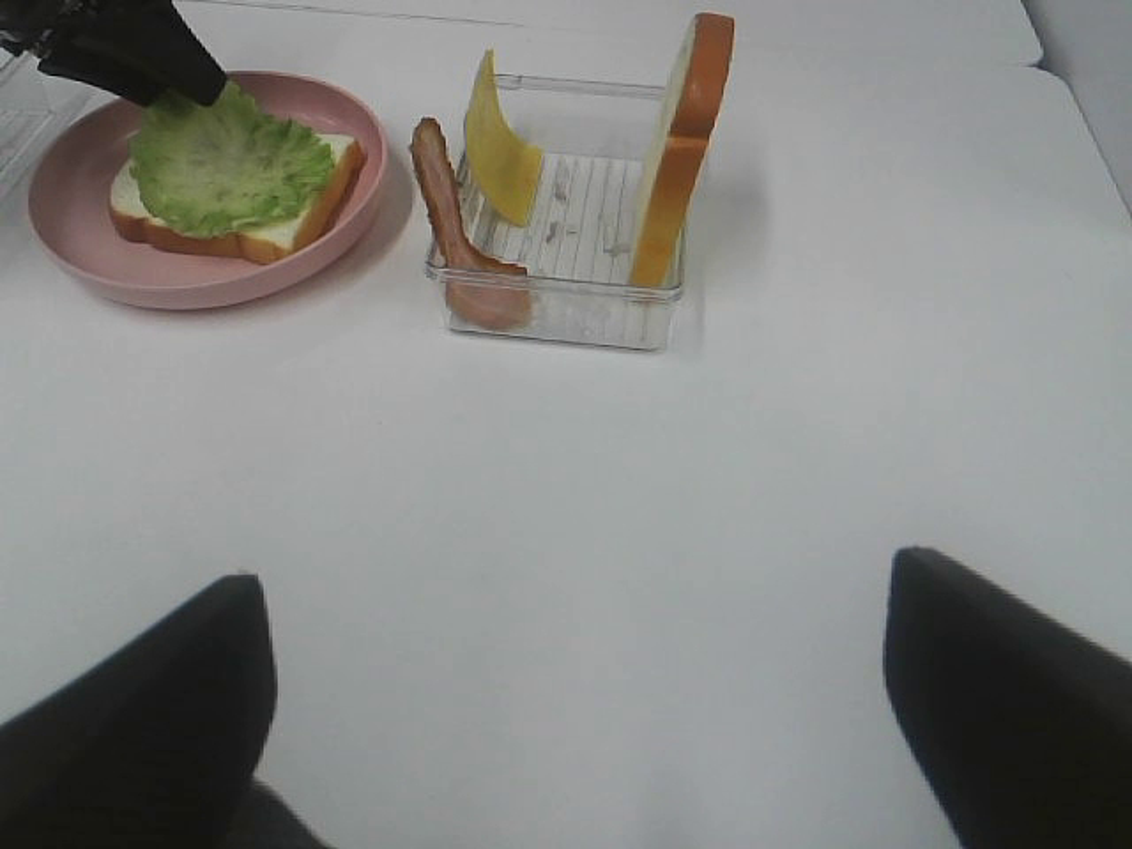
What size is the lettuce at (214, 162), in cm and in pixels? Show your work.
True size ≈ 9.7 cm
Opposite edges: (143, 120), (298, 213)
Apparent size = sqrt((298 - 143)^2 + (213 - 120)^2) = 181 px
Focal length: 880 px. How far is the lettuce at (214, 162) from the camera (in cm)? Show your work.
Depth = focal length * true size / apparent size = 880 * 9.7 / 181 = 47.2 cm
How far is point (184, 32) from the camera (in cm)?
46.8
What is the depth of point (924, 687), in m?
0.110
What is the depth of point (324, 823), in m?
0.328
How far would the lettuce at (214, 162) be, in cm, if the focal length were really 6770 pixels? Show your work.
Depth = focal length * true size / apparent size = 6770 * 9.7 / 181 = 362.8 cm
